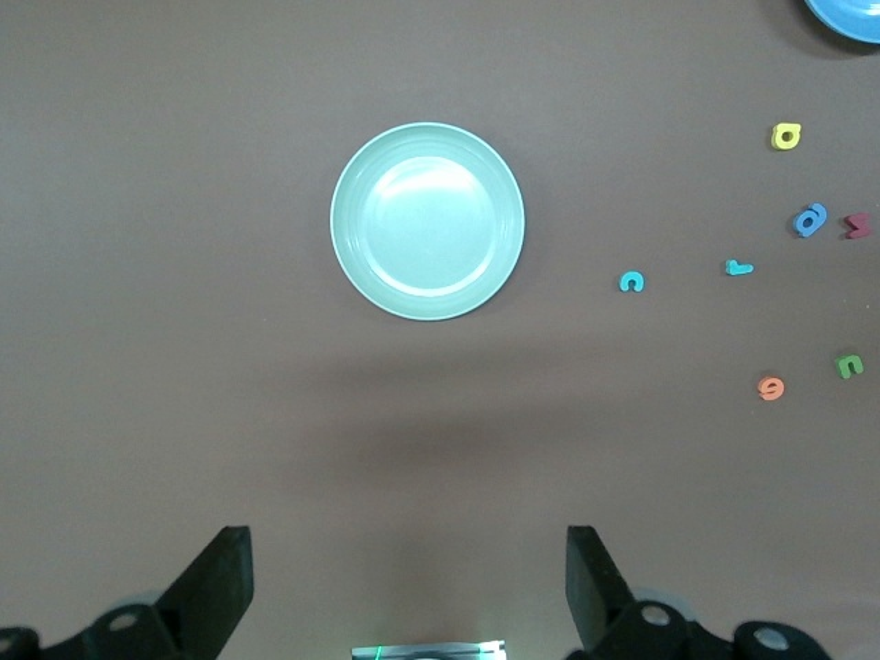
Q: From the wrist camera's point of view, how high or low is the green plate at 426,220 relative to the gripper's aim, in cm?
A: In the end effector frame, the vertical misalignment between the approach axis and the green plate at 426,220 is 14.8cm up.
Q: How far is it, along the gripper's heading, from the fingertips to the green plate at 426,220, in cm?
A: The forward offset of the green plate at 426,220 from the gripper's fingertips along the gripper's axis is 40.8cm.
